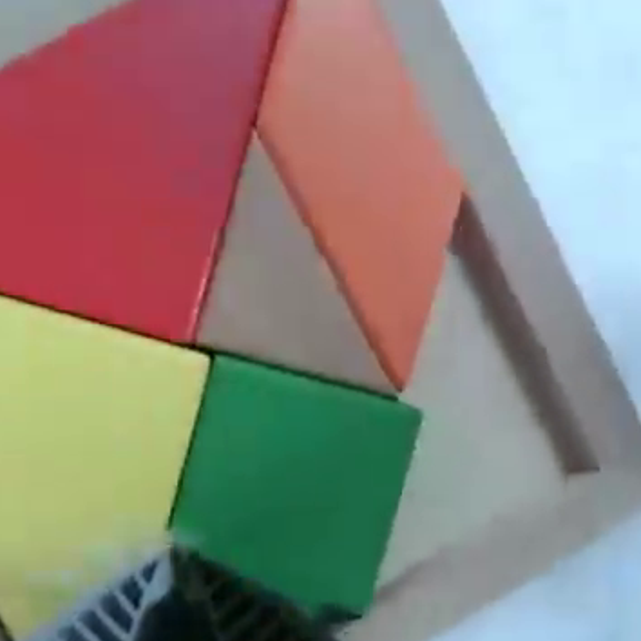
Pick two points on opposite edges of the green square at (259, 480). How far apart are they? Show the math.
True span: about 3.3 cm
Edges: (187, 460), (394, 518)
Span in the image = sqrt((394 - 187)^2 + (518 - 460)^2) = 215 px
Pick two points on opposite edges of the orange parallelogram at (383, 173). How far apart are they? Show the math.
True span: about 2.3 cm
Edges: (300, 213), (441, 147)
Span in the image = sqrt((441 - 300)^2 + (213 - 147)^2) = 156 px
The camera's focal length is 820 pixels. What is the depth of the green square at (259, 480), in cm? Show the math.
Distance = focal length * true span / span in the image = 820 * 3.3 / 215 = 12.6 cm
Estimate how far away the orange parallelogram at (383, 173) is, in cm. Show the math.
Distance = focal length * true span / span in the image = 820 * 2.3 / 156 = 12.1 cm
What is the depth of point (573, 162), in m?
0.126
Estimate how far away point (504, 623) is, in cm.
13.9
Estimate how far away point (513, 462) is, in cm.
13.4
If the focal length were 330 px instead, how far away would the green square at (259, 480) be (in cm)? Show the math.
Distance = focal length * true span / span in the image = 330 * 3.3 / 215 = 5.1 cm
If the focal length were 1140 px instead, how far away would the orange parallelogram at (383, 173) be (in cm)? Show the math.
Distance = focal length * true span / span in the image = 1140 * 2.3 / 156 = 16.8 cm
